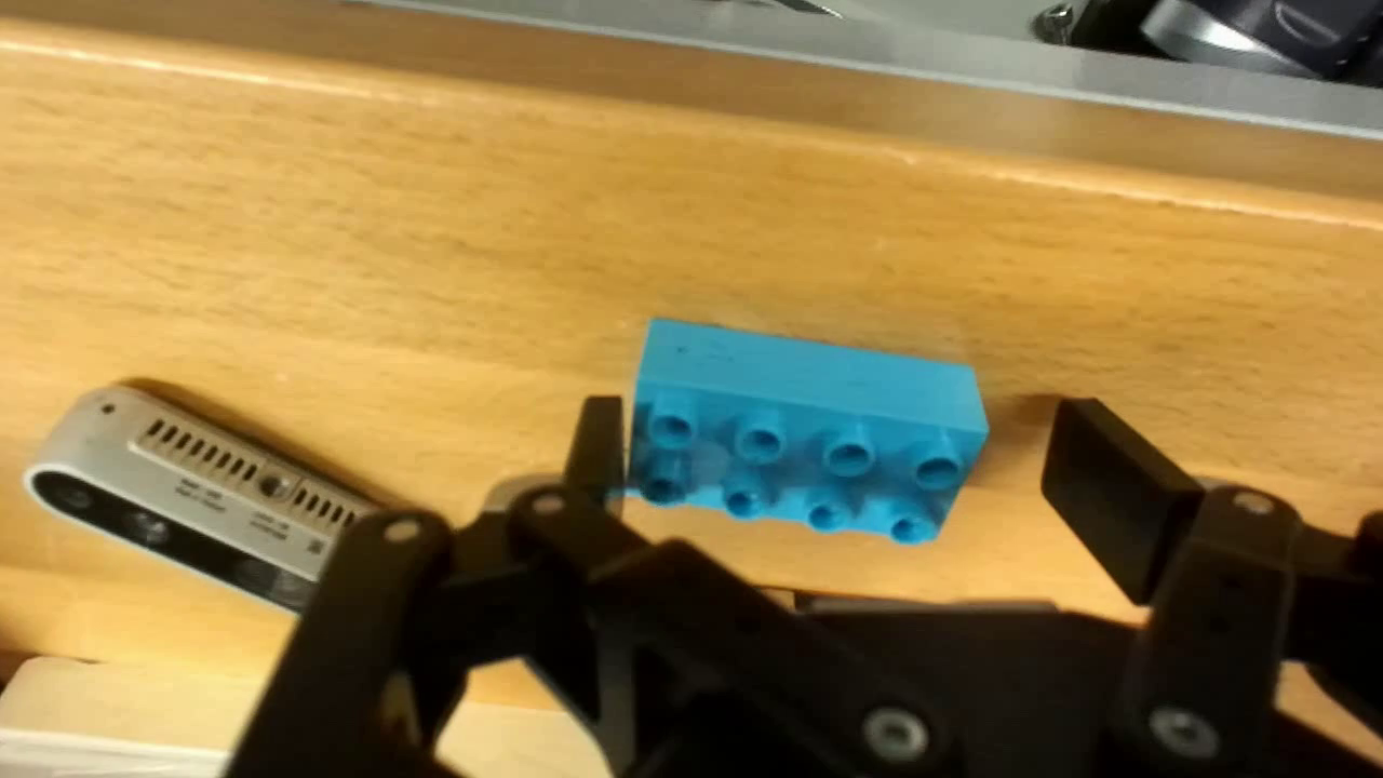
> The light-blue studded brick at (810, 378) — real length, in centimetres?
6 centimetres
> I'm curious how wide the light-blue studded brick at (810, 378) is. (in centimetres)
4 centimetres
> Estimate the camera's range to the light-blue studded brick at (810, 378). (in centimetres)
15 centimetres
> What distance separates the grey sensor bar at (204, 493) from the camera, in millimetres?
179 millimetres
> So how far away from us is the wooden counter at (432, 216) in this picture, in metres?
0.15 metres
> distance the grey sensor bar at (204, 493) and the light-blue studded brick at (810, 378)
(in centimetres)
14 centimetres
